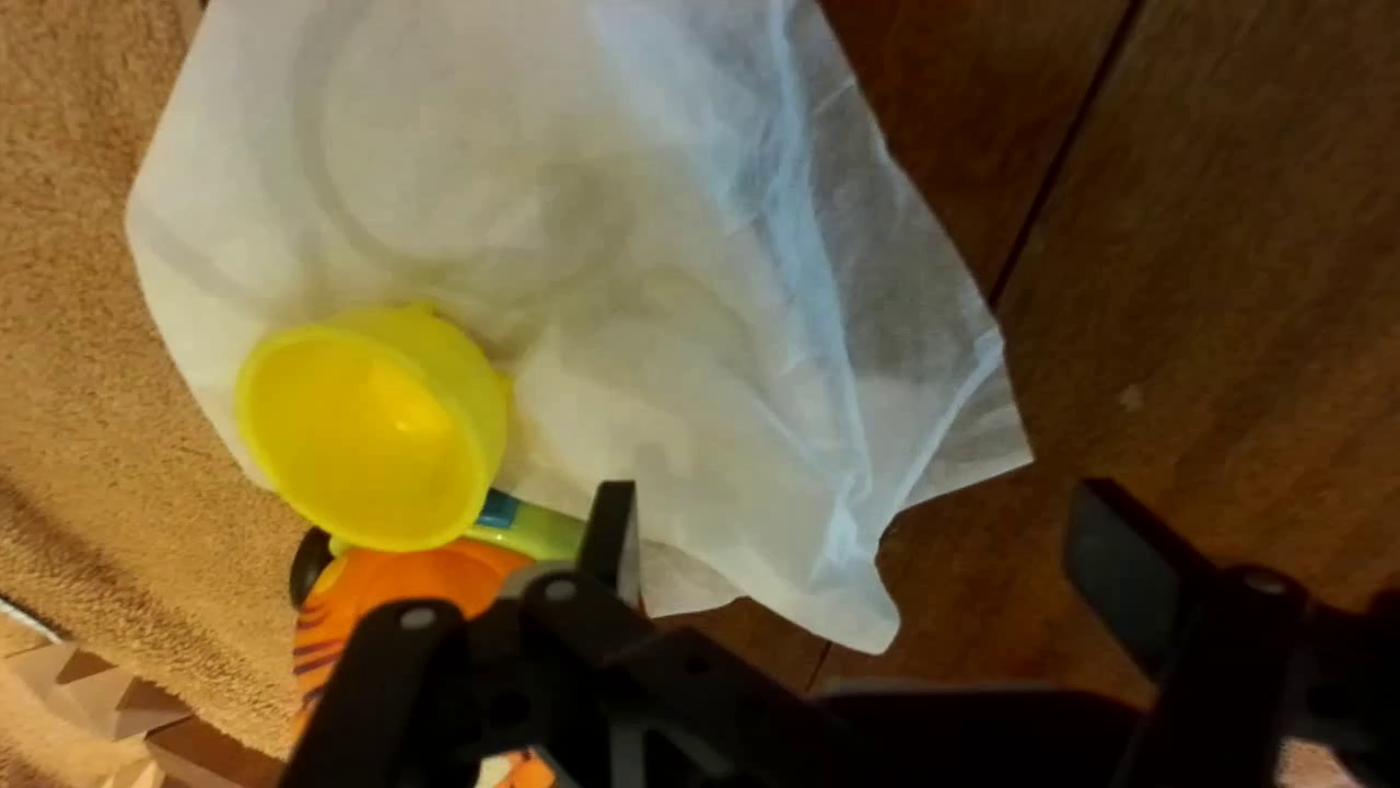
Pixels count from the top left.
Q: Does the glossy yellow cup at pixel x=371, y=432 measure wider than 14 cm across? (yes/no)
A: No.
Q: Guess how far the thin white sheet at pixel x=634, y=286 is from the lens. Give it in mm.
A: 179 mm.
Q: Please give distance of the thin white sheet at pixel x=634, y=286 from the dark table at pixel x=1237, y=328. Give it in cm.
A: 13.7 cm.
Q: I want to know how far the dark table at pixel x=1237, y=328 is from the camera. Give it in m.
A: 0.182 m.
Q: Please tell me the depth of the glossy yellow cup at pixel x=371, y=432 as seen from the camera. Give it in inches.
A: 7.7 in.
